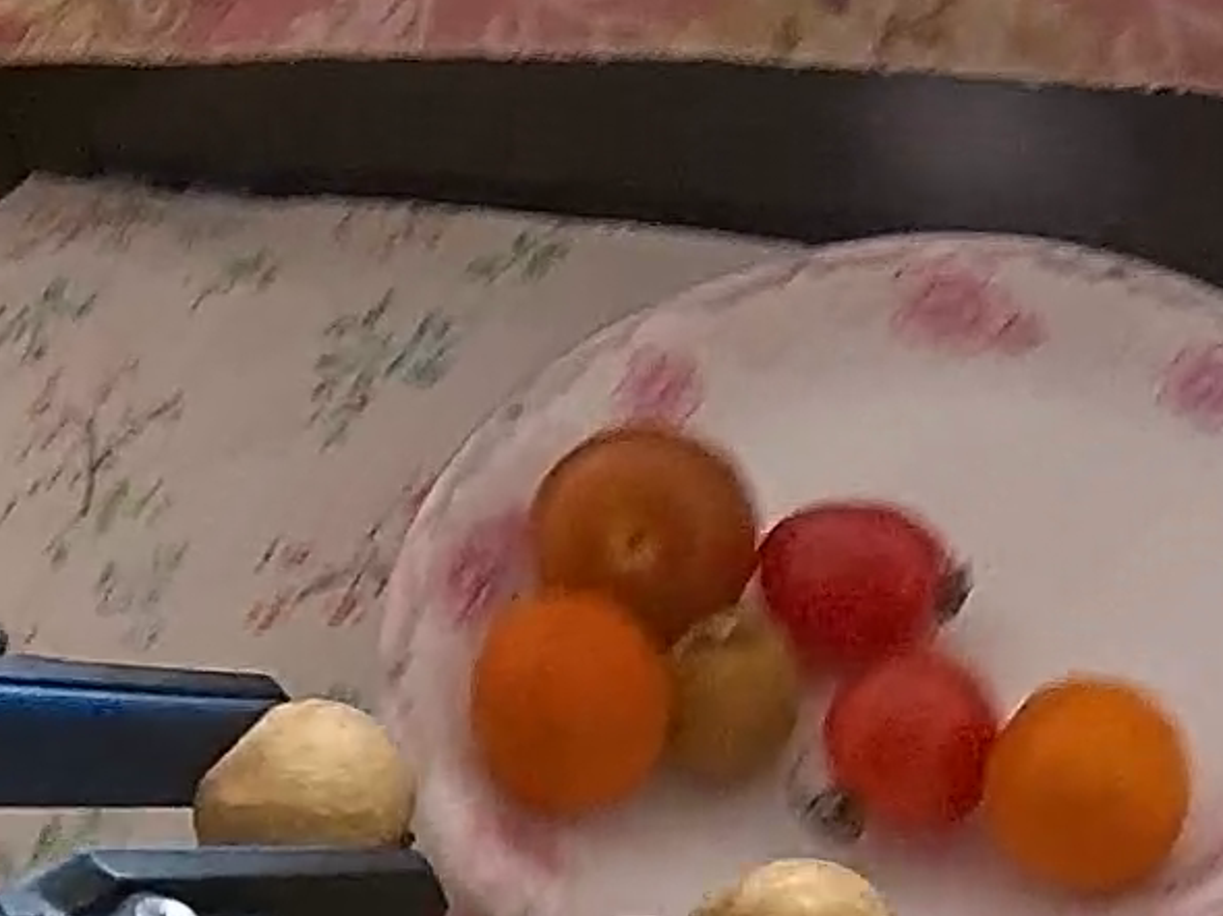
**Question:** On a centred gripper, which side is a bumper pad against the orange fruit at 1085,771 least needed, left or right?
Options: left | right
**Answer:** left

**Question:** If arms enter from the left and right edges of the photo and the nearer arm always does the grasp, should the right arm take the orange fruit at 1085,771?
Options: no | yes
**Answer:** yes

